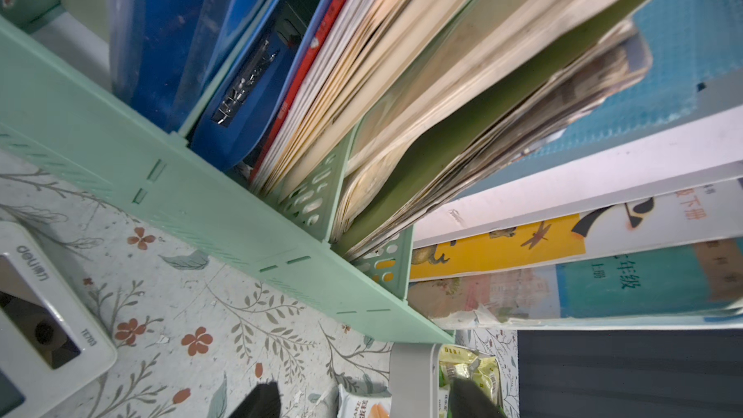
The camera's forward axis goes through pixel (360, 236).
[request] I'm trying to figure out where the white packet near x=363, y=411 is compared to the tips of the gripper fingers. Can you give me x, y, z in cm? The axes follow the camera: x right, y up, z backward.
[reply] (0.2, -9.5, -15.3)
